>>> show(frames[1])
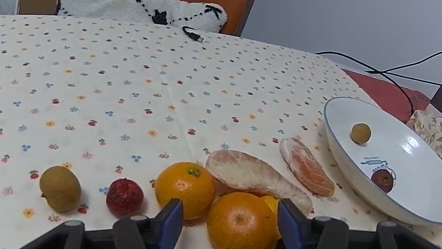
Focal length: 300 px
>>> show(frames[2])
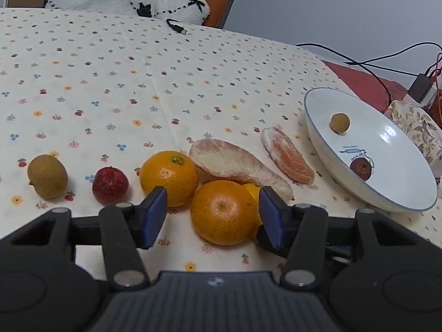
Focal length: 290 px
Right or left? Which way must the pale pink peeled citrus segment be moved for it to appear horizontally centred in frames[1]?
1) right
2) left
2
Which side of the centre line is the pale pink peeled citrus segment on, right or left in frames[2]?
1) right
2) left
1
